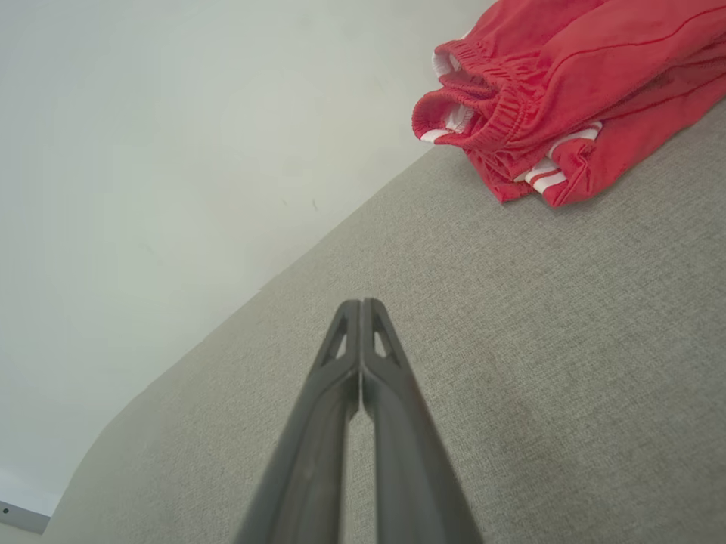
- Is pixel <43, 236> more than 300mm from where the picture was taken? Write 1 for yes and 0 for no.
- 1
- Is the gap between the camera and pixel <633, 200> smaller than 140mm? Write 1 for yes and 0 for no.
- 0
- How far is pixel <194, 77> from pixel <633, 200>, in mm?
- approx. 568mm
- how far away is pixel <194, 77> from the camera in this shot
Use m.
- approx. 0.544m
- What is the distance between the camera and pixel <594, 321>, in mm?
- approx. 173mm
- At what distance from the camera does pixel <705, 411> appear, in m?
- approx. 0.124m
